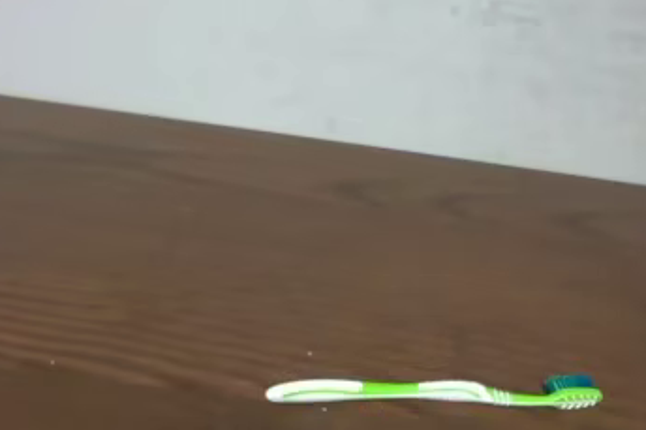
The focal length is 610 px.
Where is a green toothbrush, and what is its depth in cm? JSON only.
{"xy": [569, 393], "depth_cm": 34.8}
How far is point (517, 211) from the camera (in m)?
0.540
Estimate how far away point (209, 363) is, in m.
0.336
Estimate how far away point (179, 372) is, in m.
0.326
